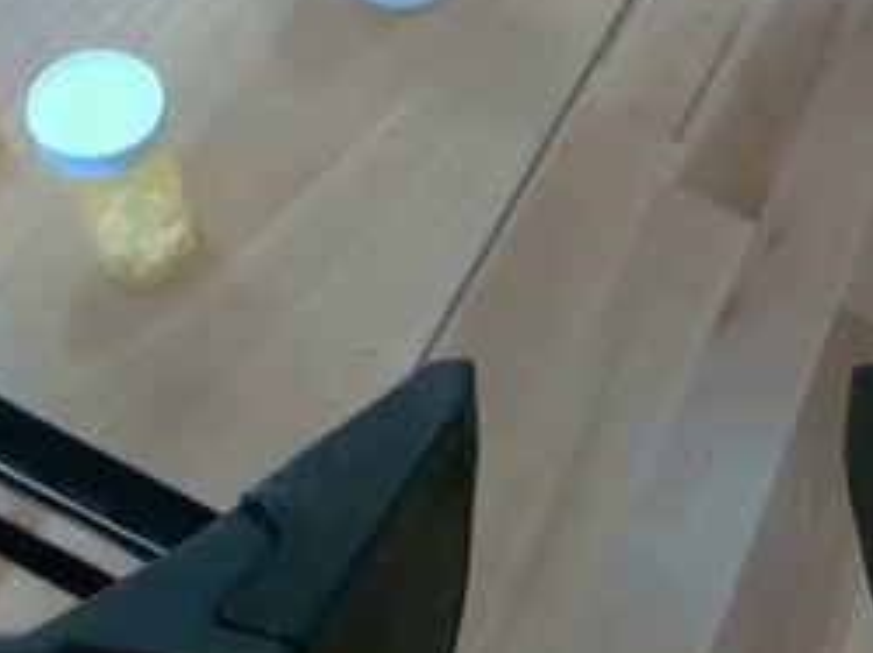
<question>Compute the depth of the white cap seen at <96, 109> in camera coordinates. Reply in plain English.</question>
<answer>It's 22.4cm away.</answer>
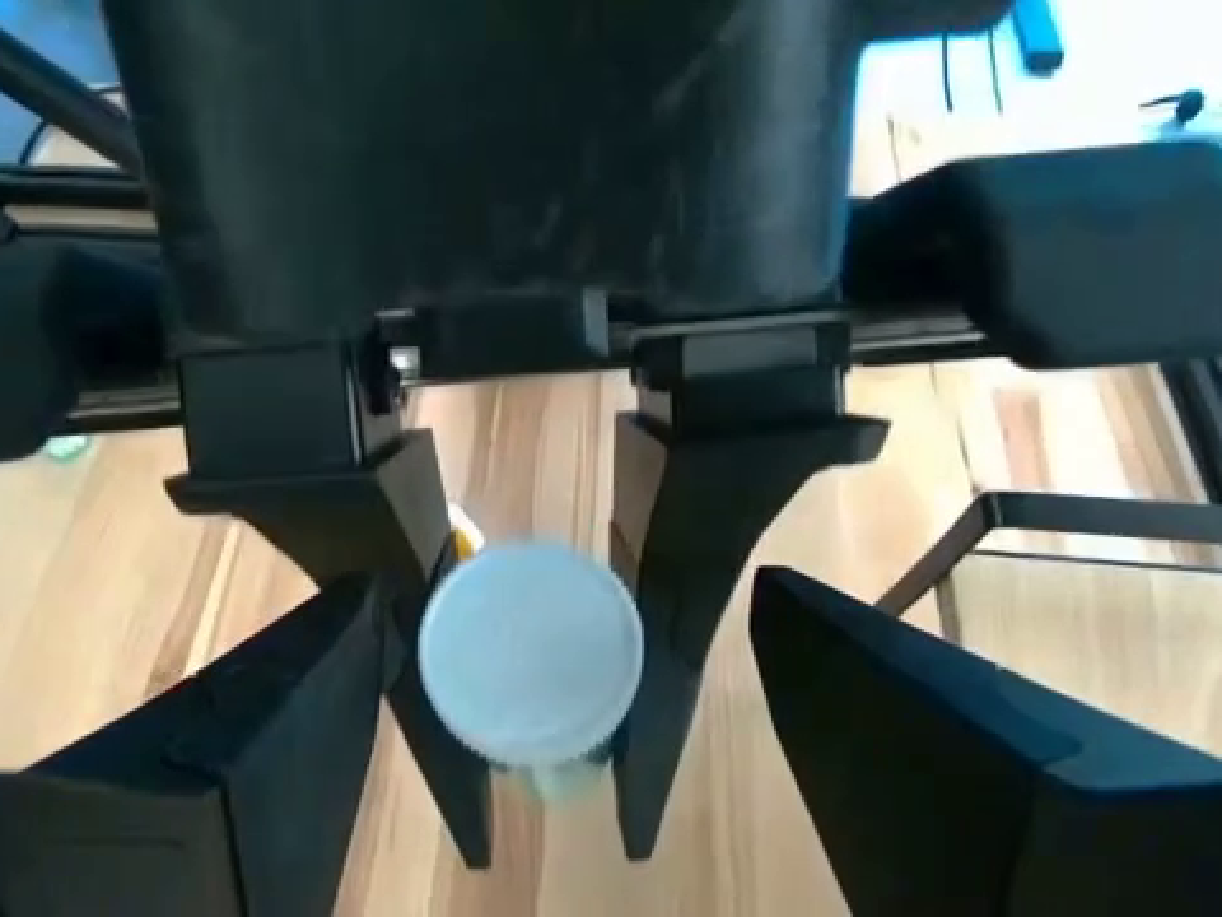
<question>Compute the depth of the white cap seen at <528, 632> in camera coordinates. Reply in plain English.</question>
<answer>It's 9.8cm away.</answer>
